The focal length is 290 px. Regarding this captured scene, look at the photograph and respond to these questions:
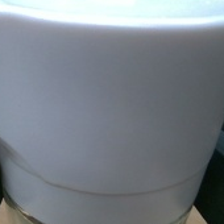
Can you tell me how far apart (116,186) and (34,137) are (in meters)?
0.021

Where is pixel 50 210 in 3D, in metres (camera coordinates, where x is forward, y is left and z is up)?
(0.068, 0.015, -0.024)

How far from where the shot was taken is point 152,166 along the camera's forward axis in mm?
64

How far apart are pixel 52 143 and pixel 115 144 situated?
1.3 cm

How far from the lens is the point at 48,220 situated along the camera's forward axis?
0.070m

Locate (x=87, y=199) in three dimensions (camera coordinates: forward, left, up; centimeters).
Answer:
(6.5, 0.6, -2.0)

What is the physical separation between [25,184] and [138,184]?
0.090 ft

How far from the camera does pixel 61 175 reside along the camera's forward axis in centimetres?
6.3

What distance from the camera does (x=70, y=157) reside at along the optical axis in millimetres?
60

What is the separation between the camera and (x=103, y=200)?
6.6 cm

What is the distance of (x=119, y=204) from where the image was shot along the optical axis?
6.7 cm

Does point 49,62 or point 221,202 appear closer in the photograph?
point 49,62

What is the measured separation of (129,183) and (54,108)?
24 millimetres

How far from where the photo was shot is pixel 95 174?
6.2cm

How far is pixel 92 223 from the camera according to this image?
0.225 feet

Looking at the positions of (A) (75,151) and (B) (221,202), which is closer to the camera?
(A) (75,151)
